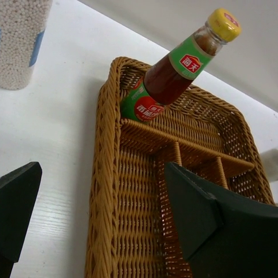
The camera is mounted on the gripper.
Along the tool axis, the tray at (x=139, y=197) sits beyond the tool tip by 5 cm.
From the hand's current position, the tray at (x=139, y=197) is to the right.
